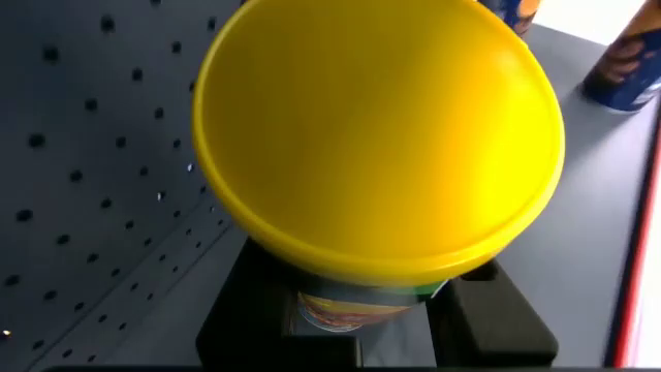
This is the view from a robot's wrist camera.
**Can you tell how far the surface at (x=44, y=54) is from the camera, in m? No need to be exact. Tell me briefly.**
The surface at (x=44, y=54) sits about 0.15 metres away.

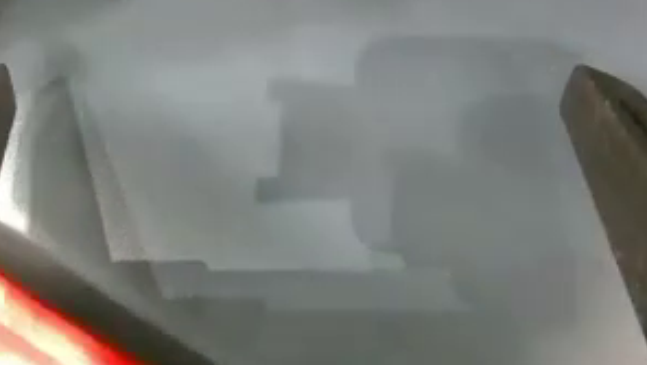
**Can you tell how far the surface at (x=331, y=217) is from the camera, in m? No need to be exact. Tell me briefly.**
The surface at (x=331, y=217) sits about 0.15 metres away.

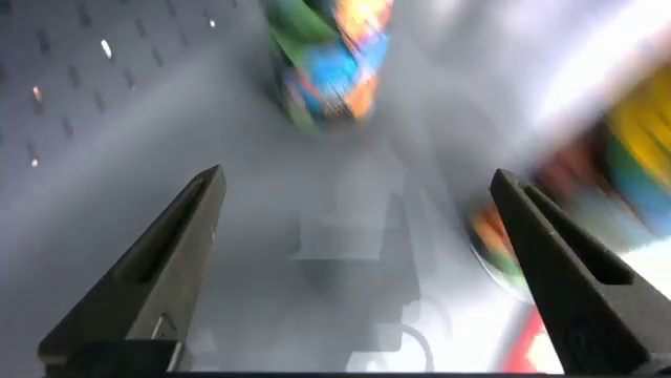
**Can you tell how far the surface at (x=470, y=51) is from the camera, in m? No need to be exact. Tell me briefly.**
The surface at (x=470, y=51) sits about 0.25 metres away.

